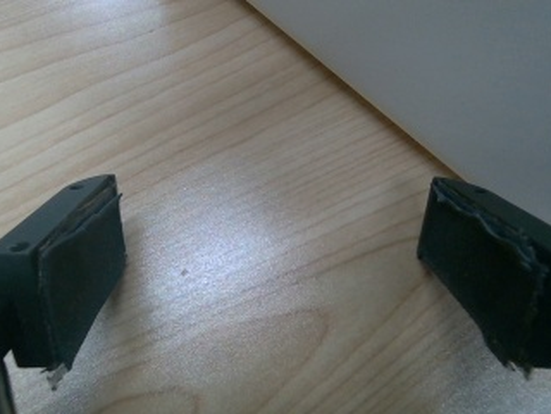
Compute the norm of the vector from pixel <224, 333> to the point at pixel <486, 85>. I need it in cm.

8.9 centimeters

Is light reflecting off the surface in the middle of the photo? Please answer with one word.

Yes

For this photo, is the point at pixel <486, 85> or pixel <281, 144> closer to the camera?

The point at pixel <486, 85>

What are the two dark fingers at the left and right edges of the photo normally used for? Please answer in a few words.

Gripping and holding objects

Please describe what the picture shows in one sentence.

Two black gripper fingers are held apart over a light wood-grain surface, with a plain pale grey panel in the upper right corner.

